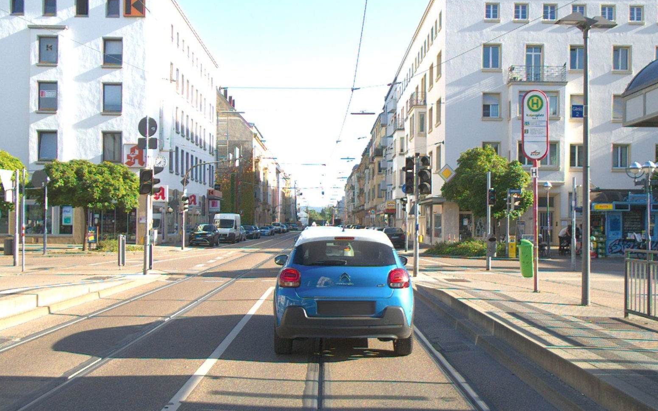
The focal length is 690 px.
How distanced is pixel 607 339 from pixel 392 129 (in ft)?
239

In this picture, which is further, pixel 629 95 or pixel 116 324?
pixel 116 324

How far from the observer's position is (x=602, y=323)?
876cm

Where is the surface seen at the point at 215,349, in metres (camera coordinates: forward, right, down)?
(8.37, -1.38, 1.67)

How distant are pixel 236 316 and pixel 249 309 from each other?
3.05ft

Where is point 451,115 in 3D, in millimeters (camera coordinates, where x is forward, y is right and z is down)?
(46821, 8363, -5857)

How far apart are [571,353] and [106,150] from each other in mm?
44666

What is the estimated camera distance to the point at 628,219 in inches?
1469

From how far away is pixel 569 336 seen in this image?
7451 mm

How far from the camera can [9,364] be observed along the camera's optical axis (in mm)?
7667

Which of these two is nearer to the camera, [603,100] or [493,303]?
[493,303]

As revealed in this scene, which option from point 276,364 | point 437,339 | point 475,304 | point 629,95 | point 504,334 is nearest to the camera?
point 629,95

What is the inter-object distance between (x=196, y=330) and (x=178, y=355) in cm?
192

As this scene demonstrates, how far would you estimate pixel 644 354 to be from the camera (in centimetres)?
646

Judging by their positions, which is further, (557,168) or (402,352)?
(557,168)

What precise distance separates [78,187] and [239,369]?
31586 millimetres

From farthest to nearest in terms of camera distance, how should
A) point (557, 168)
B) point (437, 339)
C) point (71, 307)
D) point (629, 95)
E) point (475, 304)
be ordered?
point (557, 168) > point (71, 307) > point (475, 304) > point (437, 339) > point (629, 95)

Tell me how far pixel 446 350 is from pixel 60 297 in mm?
7582

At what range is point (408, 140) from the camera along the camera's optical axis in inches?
2653

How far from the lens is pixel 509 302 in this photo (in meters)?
10.8

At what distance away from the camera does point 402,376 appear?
280 inches

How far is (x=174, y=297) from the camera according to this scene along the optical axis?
47.5 feet

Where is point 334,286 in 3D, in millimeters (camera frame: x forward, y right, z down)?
(7697, 59, 864)
